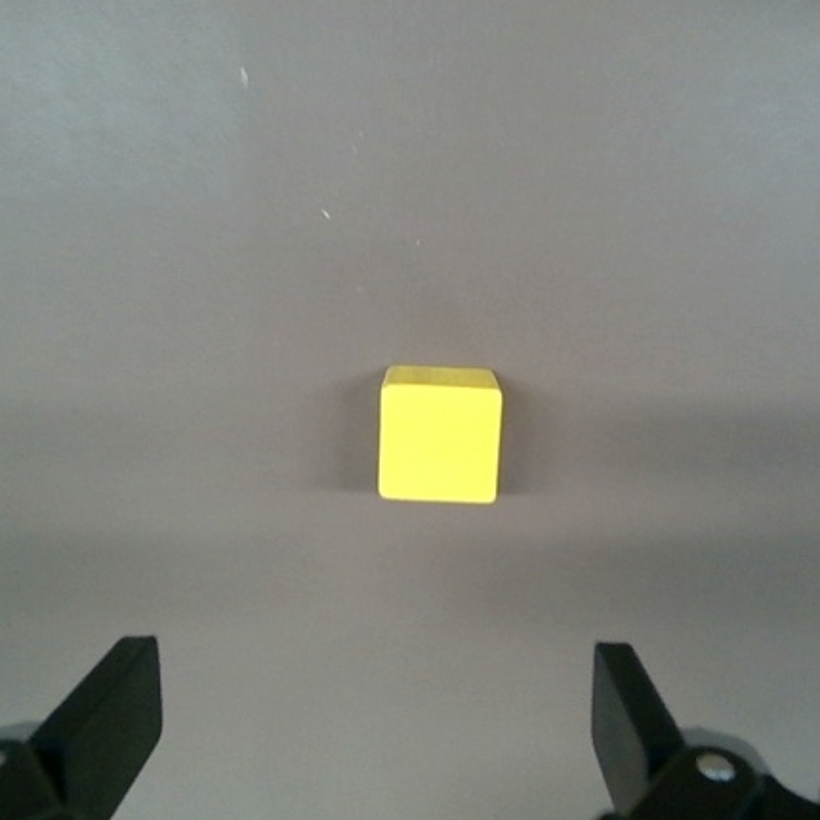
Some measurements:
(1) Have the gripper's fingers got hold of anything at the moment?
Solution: No, the gripper's fingers are apart and aren't holding anything.
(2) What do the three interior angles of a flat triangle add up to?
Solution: 180 degrees
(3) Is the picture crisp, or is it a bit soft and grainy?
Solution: A bit soft and grainy
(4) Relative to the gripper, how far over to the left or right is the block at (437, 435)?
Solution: Right: 1.5 cm.
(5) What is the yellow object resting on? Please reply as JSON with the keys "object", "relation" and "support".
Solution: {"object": "yellow block", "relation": "on", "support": "plain grey surface"}
